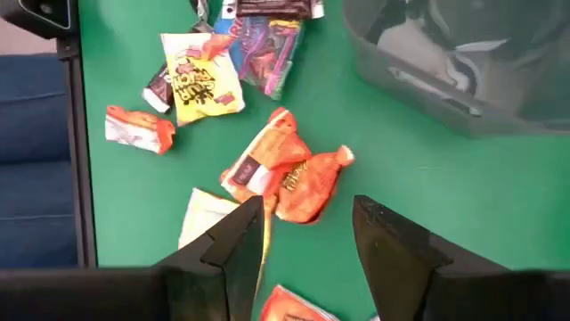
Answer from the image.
Taking depth into account, the grey bin at (x=468, y=56) and the orange-red packet at (x=135, y=128) are 27.0 cm apart.
The true width of the orange-red packet at (x=135, y=128) is 2.9 cm.
The width across the yellow candy packet at (x=207, y=87) works out to 5.2 cm.
